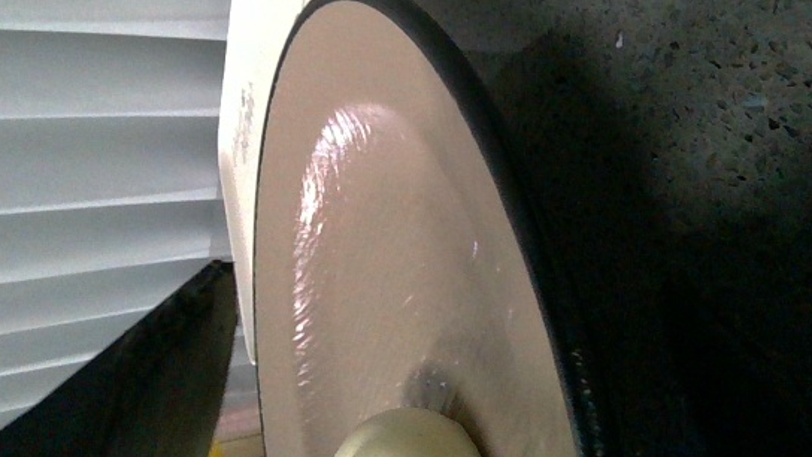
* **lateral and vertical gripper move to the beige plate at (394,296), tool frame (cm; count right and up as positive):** -0.6, -7.1
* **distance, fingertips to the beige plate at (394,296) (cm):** 9.8
